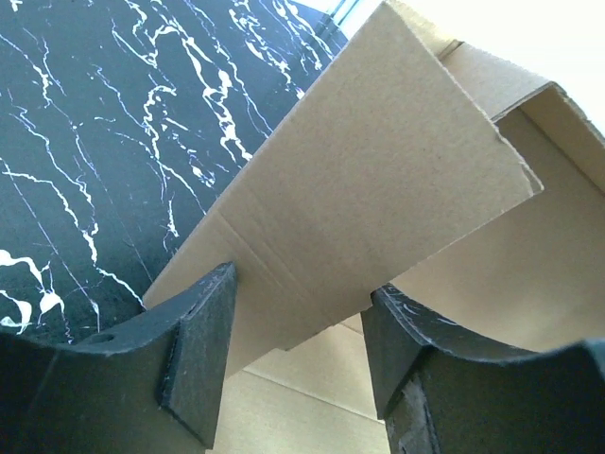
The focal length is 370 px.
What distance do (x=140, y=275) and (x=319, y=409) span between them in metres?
0.135

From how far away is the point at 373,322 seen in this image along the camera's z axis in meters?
0.124

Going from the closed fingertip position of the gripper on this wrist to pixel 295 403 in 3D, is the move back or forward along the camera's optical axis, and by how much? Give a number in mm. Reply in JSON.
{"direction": "forward", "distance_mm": 72}

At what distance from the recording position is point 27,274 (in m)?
0.172

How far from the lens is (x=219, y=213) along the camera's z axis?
5.50 inches

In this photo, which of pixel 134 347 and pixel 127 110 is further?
pixel 127 110

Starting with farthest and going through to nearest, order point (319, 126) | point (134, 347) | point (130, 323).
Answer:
point (319, 126) → point (130, 323) → point (134, 347)

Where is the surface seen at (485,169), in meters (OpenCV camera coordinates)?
(0.048, -0.016, 0.096)

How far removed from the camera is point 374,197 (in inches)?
4.37

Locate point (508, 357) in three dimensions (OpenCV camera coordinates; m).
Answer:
(0.035, 0.022, 0.062)

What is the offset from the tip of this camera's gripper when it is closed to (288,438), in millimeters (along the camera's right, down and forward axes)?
(-7, 98, 58)

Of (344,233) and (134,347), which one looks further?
(344,233)

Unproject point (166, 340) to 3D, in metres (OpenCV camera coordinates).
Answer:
(-0.028, 0.023, 0.076)

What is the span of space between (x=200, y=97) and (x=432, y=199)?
0.874ft

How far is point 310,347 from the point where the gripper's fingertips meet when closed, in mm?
119

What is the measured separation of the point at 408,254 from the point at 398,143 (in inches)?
1.36

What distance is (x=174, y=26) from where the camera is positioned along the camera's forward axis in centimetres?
34.5

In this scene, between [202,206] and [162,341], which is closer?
[162,341]

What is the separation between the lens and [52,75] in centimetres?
23.6

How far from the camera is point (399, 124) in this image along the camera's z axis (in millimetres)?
100

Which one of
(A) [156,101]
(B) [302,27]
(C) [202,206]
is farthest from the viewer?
(B) [302,27]

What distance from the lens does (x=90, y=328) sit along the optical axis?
0.579 feet

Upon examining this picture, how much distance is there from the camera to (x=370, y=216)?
114 millimetres

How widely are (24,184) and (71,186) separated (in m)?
0.022

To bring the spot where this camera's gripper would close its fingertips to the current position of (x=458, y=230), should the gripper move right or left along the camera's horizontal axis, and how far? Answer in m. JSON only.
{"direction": "right", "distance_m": 0.046}
